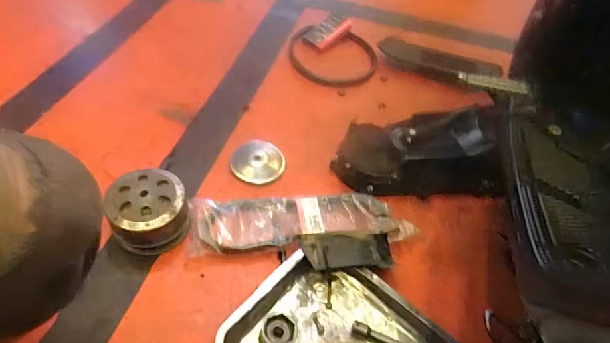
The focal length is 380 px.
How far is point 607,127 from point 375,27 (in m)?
0.82

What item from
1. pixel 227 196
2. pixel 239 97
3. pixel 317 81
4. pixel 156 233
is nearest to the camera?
pixel 156 233

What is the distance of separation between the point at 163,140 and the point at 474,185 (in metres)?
0.66

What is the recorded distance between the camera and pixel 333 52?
111.3 cm

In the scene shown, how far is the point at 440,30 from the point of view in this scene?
1.29m

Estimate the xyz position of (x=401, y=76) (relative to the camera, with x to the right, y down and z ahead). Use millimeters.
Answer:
(261, -258, 1064)

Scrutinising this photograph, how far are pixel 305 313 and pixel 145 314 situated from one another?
0.832 ft

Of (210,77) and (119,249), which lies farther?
(210,77)

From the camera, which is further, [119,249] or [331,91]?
[331,91]

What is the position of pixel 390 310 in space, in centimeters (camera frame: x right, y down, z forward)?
(13.7, 22.4, 61.6)

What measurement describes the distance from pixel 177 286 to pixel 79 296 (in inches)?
5.98

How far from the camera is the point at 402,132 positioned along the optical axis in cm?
77.3

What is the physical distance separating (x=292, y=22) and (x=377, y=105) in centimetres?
42.2

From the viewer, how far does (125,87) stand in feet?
3.07

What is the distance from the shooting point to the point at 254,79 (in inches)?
38.33

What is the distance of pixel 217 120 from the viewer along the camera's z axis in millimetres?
869

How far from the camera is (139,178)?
2.100 feet

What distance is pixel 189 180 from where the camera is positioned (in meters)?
0.75

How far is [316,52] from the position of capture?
1104 mm

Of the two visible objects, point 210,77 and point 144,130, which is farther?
point 210,77

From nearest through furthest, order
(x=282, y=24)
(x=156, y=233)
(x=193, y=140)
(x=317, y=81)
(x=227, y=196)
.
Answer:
(x=156, y=233) → (x=227, y=196) → (x=193, y=140) → (x=317, y=81) → (x=282, y=24)

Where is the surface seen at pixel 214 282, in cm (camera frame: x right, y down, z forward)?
(-15.1, 18.6, 62.1)

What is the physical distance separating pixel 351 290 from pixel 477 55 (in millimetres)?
917
